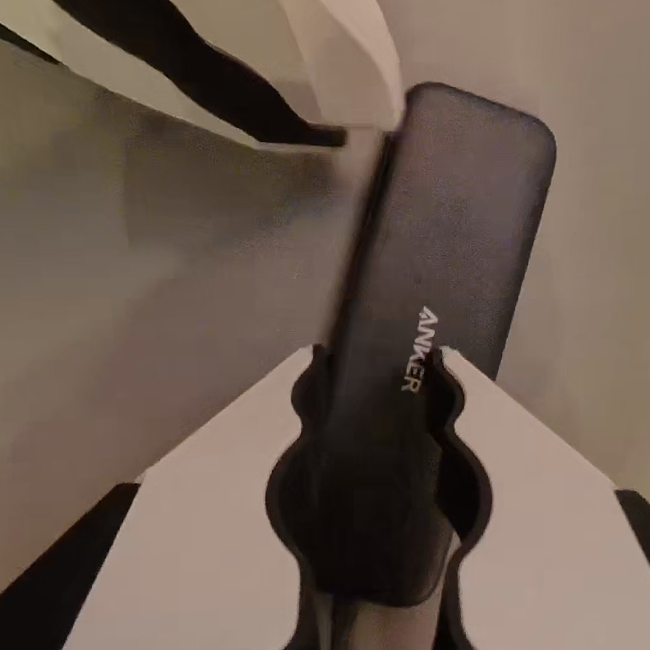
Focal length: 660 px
Pixel [578, 494] and the black USB hub located at [460, 216]: which of them is farther from the lens?
a. the black USB hub located at [460, 216]
b. pixel [578, 494]
Answer:
a
Could you work out the distance between the black USB hub located at [460, 216] and pixel [578, 494]?
a. 1.7 inches
b. 2.3 inches
c. 4.7 inches
d. 3.3 inches
Answer:
d
Next: pixel [140, 637] or pixel [229, 265], which is closer to the camera?
a. pixel [229, 265]
b. pixel [140, 637]
Answer:
b
Distance from pixel [122, 135] to pixel [229, 265]?
a. 0.7 inches
b. 1.5 inches
Answer:
b
